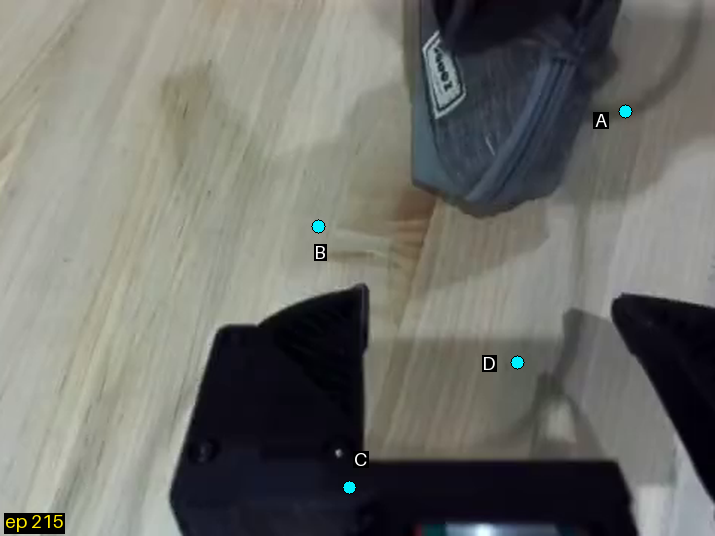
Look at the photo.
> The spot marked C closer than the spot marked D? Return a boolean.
true
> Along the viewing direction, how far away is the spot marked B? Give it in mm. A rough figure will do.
approximately 285 mm
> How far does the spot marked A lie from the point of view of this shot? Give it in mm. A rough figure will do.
approximately 284 mm
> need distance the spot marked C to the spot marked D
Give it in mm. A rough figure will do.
approximately 174 mm
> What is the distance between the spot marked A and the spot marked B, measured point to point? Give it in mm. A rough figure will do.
approximately 174 mm
